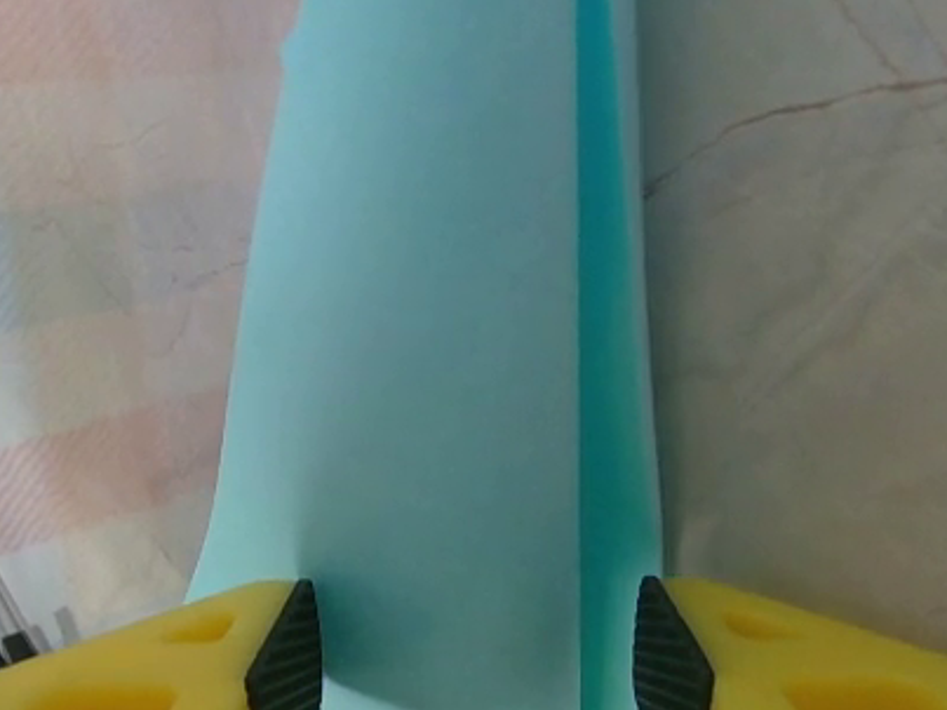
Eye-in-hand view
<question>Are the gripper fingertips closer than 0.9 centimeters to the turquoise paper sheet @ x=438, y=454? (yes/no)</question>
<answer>No.</answer>
